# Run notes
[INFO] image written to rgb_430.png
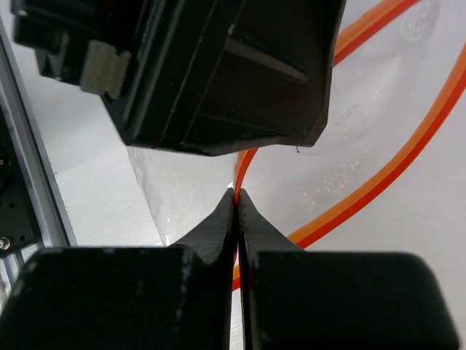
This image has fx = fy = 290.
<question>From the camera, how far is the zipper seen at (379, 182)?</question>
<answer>It's 277 mm away.</answer>
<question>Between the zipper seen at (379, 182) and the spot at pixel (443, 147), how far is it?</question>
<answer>I get 69 mm.</answer>
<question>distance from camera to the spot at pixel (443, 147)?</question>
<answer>Approximately 272 mm.</answer>
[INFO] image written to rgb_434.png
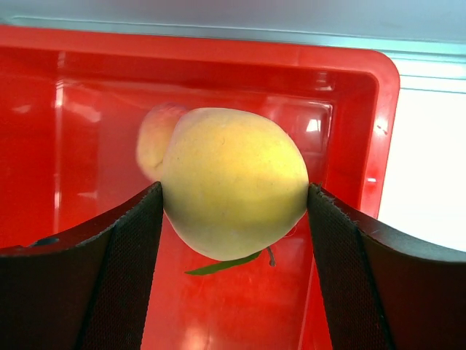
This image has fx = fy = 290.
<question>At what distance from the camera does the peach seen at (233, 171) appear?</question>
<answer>About 118 mm from the camera.</answer>
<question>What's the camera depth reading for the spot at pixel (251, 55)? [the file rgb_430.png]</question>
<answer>The spot at pixel (251, 55) sits about 78 mm away.</answer>
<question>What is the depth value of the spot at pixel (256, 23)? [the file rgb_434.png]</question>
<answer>I'd estimate 237 mm.</answer>
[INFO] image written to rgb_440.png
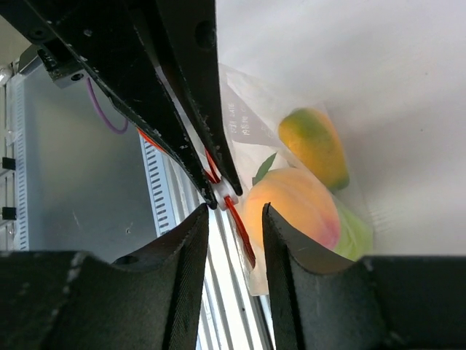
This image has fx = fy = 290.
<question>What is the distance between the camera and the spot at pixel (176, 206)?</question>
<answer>451 mm.</answer>
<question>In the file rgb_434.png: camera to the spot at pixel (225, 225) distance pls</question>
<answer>120 mm.</answer>
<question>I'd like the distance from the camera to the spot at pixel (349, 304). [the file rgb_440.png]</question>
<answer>Looks like 38 mm.</answer>
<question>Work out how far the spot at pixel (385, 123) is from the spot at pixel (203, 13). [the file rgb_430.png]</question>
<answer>I'd say 269 mm.</answer>
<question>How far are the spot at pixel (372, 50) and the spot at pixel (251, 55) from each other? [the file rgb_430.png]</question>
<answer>About 268 mm.</answer>
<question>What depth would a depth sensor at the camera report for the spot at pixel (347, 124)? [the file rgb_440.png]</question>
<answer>The spot at pixel (347, 124) sits about 361 mm away.</answer>
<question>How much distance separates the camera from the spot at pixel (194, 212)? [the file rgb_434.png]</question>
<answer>The camera is 122 mm from the spot at pixel (194, 212).</answer>
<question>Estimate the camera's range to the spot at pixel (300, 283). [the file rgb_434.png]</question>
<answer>251 mm from the camera.</answer>
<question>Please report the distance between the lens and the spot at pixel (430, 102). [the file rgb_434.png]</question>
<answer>The spot at pixel (430, 102) sits about 227 mm away.</answer>
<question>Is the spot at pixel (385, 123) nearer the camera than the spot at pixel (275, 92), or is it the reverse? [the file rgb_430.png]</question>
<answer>The spot at pixel (275, 92) sits closer.</answer>
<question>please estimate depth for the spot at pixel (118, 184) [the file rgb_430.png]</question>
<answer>312 mm.</answer>
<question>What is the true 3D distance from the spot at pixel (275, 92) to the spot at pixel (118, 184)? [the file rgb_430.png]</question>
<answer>That's roughly 262 mm.</answer>
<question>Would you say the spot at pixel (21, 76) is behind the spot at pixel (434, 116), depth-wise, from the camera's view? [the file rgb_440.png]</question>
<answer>yes</answer>
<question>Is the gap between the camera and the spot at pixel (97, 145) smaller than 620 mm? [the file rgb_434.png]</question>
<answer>yes</answer>
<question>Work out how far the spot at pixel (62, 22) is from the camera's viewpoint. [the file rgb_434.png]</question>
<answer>It's 257 mm away.</answer>
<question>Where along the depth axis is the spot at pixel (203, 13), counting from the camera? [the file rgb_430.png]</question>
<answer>Looks like 62 mm.</answer>
